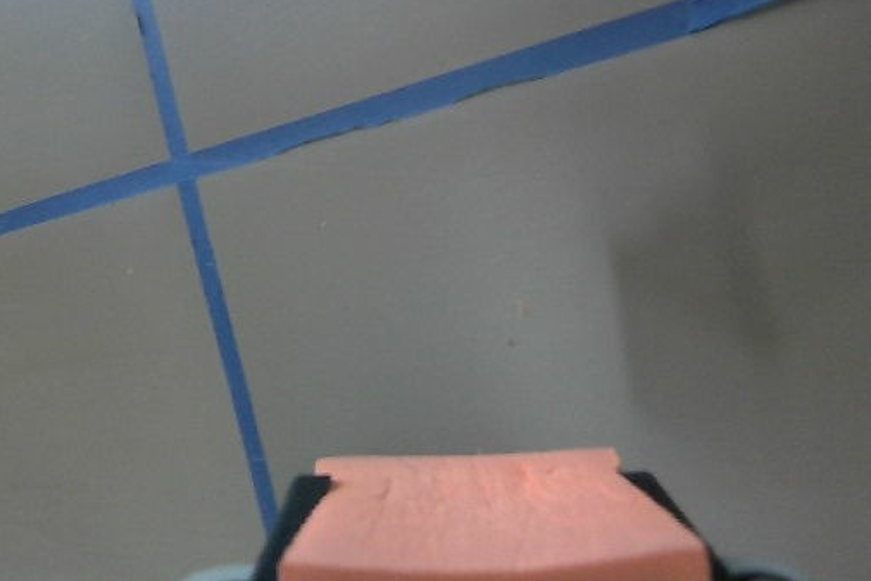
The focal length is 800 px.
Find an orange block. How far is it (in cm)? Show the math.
Position in the image: (495, 543)
Endpoints: (292, 543), (702, 543)
Size in the image = 702 - 292 = 410 px
Real size: about 6.1 cm
Distance from the camera = focal length * real size / size in the image = 800 * 6.1 / 410 = 11.9 cm
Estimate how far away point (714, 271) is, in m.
0.221
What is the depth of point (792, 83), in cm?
20.4
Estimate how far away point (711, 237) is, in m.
0.219
